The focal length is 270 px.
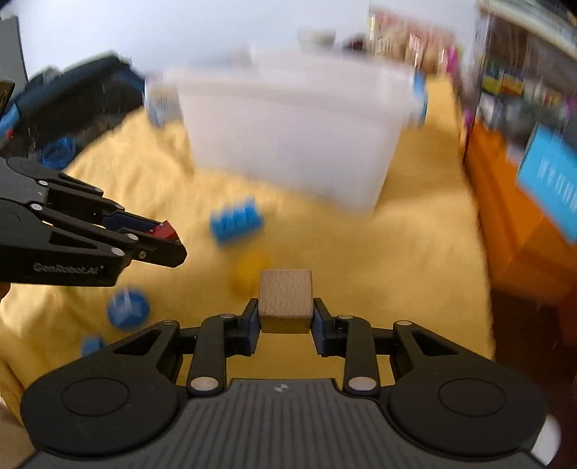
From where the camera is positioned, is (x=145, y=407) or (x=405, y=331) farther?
(x=405, y=331)

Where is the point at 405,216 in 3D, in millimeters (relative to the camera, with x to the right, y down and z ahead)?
(130, -29, 274)

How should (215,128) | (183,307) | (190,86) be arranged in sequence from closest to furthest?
(183,307), (190,86), (215,128)

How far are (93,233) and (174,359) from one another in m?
0.076

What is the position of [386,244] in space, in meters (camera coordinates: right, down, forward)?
(0.097, 0.002, 0.248)

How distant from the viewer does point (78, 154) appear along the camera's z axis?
676mm

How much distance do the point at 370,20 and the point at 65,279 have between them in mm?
822

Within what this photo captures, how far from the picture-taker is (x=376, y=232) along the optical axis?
259mm

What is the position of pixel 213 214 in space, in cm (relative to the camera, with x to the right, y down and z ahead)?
(-7.6, -2.9, 27.1)

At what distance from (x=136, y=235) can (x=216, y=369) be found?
0.340 feet

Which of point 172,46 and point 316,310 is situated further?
point 172,46

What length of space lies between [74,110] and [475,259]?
1.211 m

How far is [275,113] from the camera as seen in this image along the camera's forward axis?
230 millimetres

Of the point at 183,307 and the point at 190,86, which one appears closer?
the point at 183,307

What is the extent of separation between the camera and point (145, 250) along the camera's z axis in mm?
139

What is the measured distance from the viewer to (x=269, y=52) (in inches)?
12.79

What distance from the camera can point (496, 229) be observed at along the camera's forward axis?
25.4 centimetres

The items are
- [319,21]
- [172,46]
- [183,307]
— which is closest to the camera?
[183,307]

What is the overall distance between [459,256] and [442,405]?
240mm

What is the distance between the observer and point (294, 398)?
0.173 feet

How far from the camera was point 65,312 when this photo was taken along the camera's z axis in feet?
0.597

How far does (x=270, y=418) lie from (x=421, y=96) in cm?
24.2

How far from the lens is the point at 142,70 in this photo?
864 millimetres
